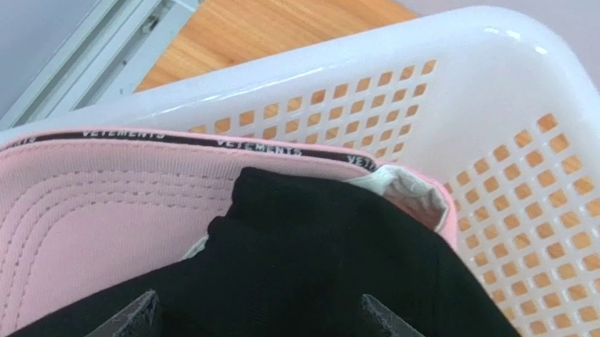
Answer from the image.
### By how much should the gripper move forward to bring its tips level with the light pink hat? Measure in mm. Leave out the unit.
44

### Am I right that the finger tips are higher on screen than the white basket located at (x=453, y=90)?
no

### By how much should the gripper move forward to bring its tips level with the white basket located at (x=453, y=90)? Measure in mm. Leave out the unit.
125

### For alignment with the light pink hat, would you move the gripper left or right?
left

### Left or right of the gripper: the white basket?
right

